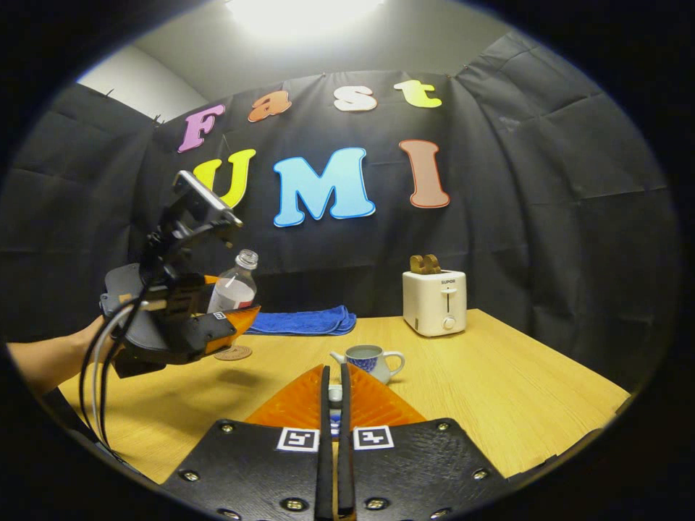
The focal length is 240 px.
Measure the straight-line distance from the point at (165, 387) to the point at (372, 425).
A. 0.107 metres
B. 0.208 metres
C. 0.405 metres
C
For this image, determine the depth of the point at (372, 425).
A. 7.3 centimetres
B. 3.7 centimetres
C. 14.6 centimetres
A
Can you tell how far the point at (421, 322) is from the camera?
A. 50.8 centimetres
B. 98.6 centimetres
A
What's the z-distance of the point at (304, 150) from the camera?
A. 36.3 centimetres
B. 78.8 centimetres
B
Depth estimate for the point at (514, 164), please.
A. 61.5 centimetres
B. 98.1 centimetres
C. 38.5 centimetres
A
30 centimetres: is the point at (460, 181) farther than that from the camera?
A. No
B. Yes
B
